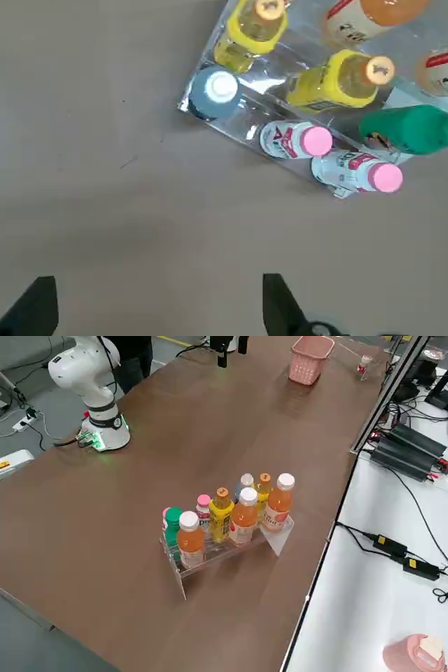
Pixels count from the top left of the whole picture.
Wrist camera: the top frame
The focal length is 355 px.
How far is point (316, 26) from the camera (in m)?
0.459
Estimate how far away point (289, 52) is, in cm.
54.8
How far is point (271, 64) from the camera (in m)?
0.568
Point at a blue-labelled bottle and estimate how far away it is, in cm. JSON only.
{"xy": [213, 92], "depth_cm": 43.8}
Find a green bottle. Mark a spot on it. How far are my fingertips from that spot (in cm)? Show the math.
Where the fingertips would meet: pixel (163, 277), depth ≈ 15.6 cm
Green bottle: pixel (419, 128), depth ≈ 43.8 cm
Forward = object depth − fingertip depth = 43.8 − 15.6 = 28.2 cm
Right of the fingertips ≈ 30.4 cm
Down from the fingertips ≈ -8.6 cm
Distance = √(forward² + right² + down²) = √(28.2² + 30.4² + (-8.6)²) = 42.3 cm
